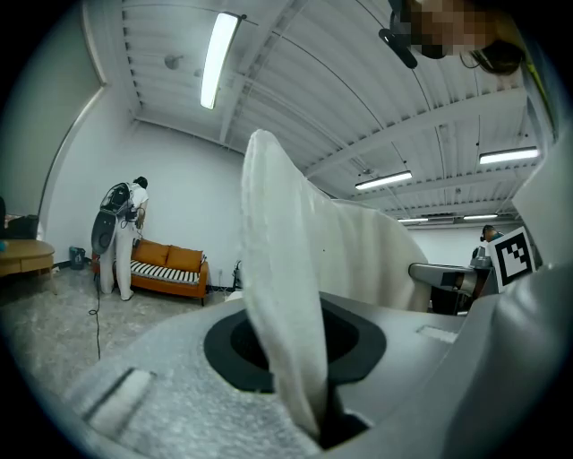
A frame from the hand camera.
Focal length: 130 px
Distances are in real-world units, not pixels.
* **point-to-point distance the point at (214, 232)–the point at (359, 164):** 3.35 m
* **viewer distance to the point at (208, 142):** 2.36 m
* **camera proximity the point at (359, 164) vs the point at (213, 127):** the point at (213, 127)
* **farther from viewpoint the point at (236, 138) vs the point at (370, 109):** the point at (236, 138)
